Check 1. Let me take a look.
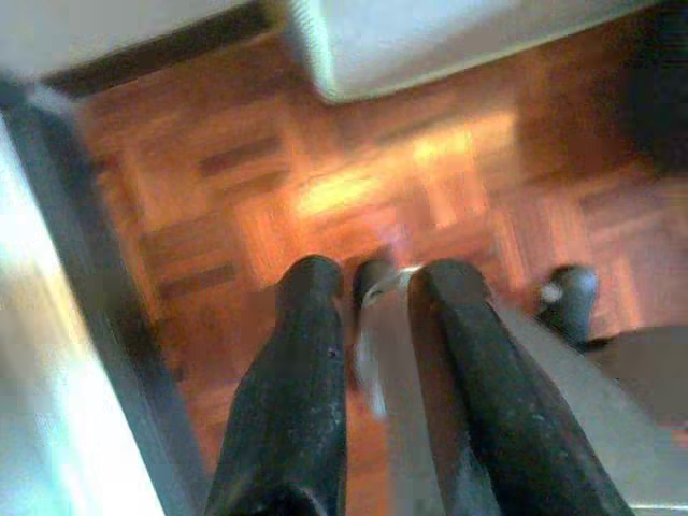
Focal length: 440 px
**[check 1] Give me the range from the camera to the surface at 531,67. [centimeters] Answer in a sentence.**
From the lens, the surface at 531,67 is about 60.9 centimetres away.

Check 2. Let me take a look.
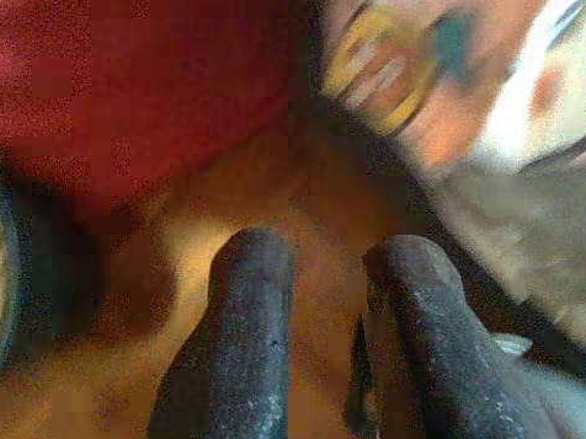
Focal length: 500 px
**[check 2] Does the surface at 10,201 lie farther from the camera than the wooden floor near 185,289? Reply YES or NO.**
NO

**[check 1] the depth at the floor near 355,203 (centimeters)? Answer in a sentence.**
The depth of the floor near 355,203 is 63.4 centimetres.

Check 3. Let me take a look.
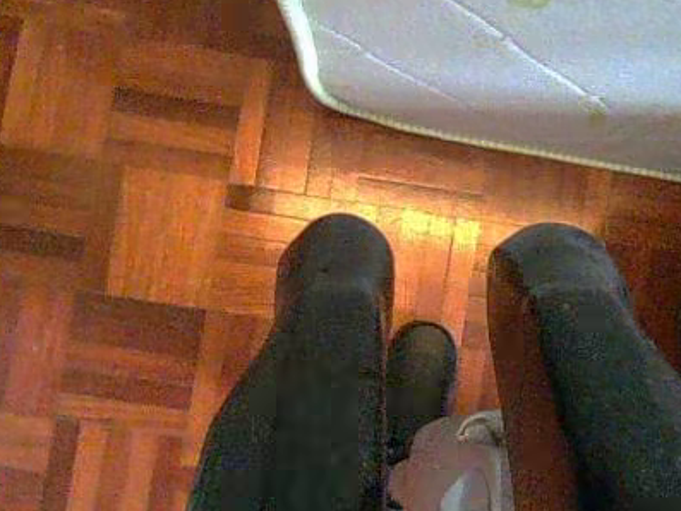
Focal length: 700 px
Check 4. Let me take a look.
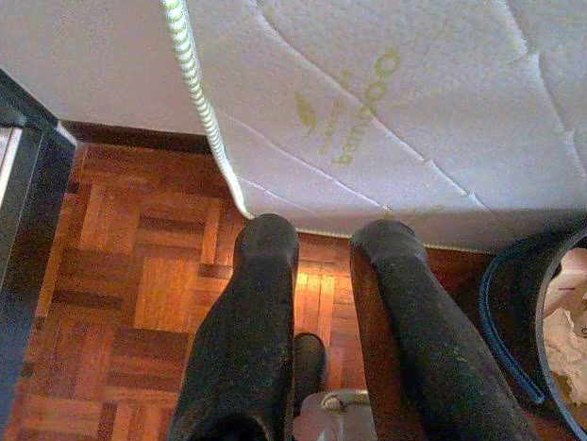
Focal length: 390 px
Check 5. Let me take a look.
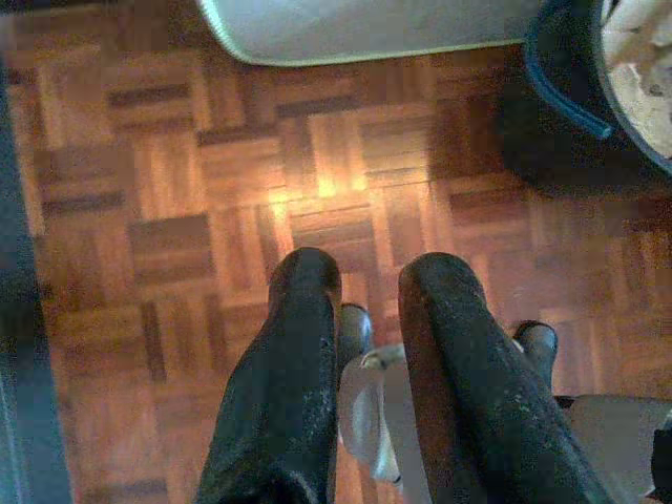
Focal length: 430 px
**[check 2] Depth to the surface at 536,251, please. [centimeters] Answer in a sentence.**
The camera's distance to the surface at 536,251 comes out to 39.3 centimetres.

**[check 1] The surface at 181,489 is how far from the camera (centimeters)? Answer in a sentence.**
From where the picture was taken, the surface at 181,489 is about 61.1 centimetres away.

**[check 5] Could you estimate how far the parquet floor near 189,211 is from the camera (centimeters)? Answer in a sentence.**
The camera sees the parquet floor near 189,211 at a depth of 64.3 centimetres.

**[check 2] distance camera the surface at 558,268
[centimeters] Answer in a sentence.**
Seen from the camera, the surface at 558,268 lies at a depth of 39.1 centimetres.

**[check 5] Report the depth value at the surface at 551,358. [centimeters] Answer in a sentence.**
Judging by eye, the surface at 551,358 is 64.3 centimetres from the camera.

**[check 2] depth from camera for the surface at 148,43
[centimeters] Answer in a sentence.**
The range from the camera to the surface at 148,43 is 38.3 centimetres.

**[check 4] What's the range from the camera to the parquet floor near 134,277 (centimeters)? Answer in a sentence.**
The parquet floor near 134,277 sits 68.9 centimetres from the camera.

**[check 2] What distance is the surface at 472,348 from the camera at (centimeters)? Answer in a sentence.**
The scene depth at the surface at 472,348 is 6.5 centimetres.

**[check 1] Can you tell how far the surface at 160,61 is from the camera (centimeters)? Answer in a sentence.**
Looking through the camera, the surface at 160,61 is about 60.1 centimetres away.

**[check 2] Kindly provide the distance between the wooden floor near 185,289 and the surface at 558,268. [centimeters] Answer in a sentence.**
The distance from the wooden floor near 185,289 to the surface at 558,268 is 46.5 centimetres.

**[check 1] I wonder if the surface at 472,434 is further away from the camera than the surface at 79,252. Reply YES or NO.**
NO

